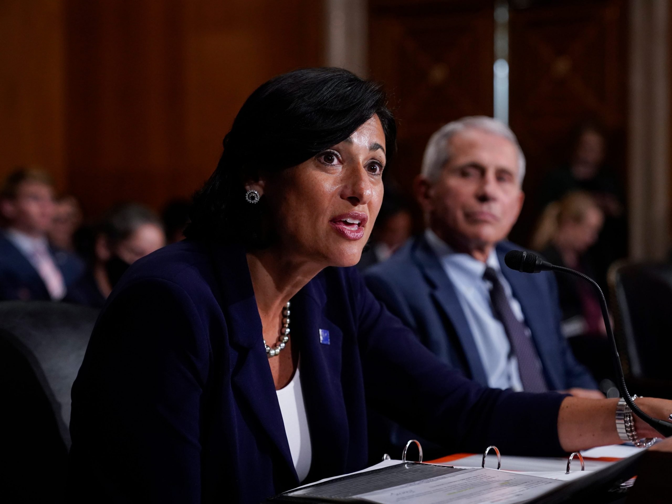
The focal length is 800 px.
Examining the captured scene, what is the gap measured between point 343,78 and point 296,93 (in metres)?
0.10

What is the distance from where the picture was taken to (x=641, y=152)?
603 centimetres

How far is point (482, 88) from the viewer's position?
6.60m

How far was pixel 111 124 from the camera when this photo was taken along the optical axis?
748 cm

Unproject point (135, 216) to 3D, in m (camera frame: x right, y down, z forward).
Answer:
(-0.93, -0.16, 3.72)

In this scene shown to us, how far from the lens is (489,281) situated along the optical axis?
2215 millimetres

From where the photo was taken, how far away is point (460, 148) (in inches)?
89.0

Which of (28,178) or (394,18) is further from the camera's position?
(394,18)

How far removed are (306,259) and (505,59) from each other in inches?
221

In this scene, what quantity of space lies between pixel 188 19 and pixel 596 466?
6.54 metres

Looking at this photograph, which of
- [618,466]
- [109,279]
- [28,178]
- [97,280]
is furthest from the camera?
[28,178]

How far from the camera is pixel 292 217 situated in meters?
1.35

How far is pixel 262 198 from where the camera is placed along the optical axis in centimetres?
140

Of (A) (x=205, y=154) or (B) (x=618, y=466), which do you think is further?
(A) (x=205, y=154)

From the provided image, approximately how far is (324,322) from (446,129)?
98 cm

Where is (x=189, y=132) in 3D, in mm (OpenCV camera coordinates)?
(-1310, -1071, 7203)

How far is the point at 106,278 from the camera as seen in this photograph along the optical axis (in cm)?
353

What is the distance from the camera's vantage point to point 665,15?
5.87m

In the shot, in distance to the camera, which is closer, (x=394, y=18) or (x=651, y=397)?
(x=651, y=397)

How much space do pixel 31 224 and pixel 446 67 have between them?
355 centimetres

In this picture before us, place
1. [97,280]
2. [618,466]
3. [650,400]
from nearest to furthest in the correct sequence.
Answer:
[618,466], [650,400], [97,280]

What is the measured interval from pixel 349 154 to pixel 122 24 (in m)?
6.64

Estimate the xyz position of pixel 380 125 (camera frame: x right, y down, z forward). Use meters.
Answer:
(0.08, -0.22, 1.42)
